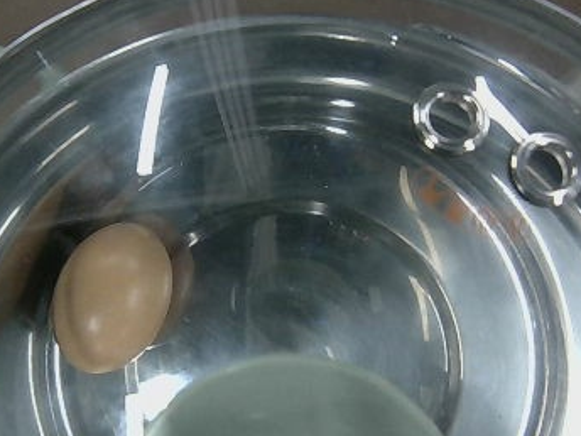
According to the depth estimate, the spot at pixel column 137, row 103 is 0.229m from the camera.
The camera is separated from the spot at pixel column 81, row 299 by 0.272m.
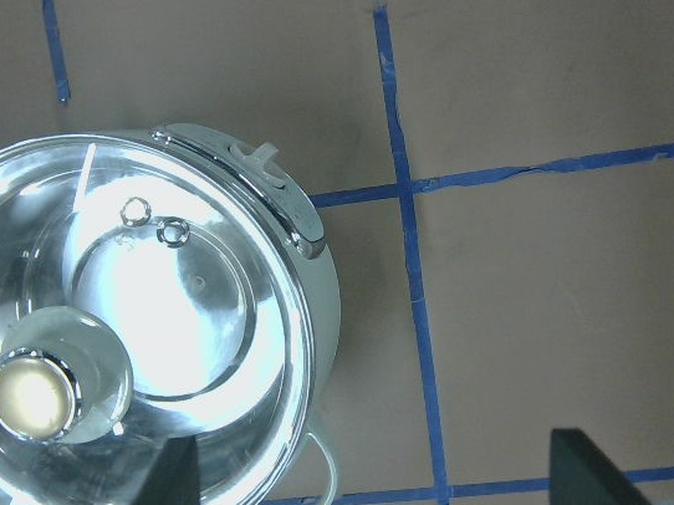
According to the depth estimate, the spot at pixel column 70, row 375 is 0.256m from the camera.
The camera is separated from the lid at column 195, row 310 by 0.401m.
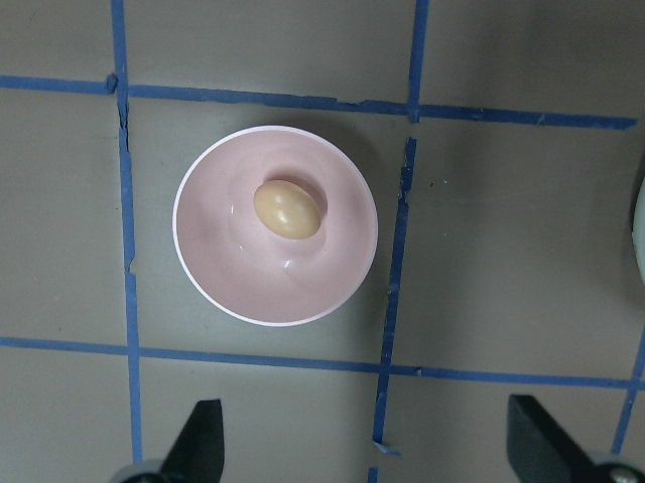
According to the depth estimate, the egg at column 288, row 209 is 0.336m from the camera.
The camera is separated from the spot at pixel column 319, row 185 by 0.341m.
